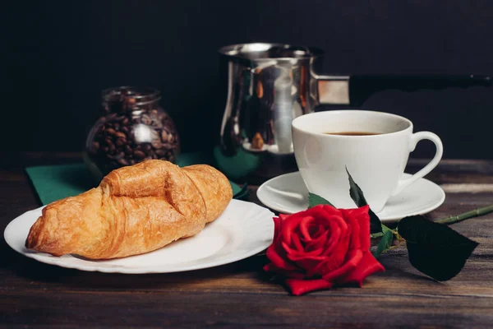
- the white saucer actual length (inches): 5.8
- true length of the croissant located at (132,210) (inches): 5.8
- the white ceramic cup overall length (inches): 4.3
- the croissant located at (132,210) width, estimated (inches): 2.4
